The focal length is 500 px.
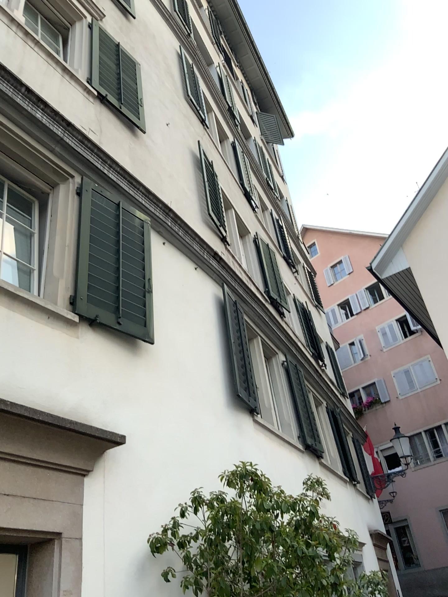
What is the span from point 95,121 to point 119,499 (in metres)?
3.46

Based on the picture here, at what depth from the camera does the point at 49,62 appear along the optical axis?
4.56m

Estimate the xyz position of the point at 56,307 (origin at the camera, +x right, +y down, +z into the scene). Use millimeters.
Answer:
(-1157, 74, 3428)

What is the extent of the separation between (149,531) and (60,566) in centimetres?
74

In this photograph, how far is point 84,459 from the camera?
9.94ft

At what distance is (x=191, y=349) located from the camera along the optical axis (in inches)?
188

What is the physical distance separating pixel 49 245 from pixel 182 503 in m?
2.19

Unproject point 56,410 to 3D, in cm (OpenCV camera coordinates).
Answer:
(-103, 69, 304)

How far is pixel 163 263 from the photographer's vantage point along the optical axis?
487 centimetres

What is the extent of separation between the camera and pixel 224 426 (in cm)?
491

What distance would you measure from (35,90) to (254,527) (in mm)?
3730

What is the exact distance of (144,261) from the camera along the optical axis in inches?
176

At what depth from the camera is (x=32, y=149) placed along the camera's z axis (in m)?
3.91

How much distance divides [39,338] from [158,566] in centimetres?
167

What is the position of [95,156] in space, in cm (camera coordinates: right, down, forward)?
(-114, -124, 439)

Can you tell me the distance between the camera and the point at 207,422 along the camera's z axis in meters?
4.63

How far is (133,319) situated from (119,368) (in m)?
0.43

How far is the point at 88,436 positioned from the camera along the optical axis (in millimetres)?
3059
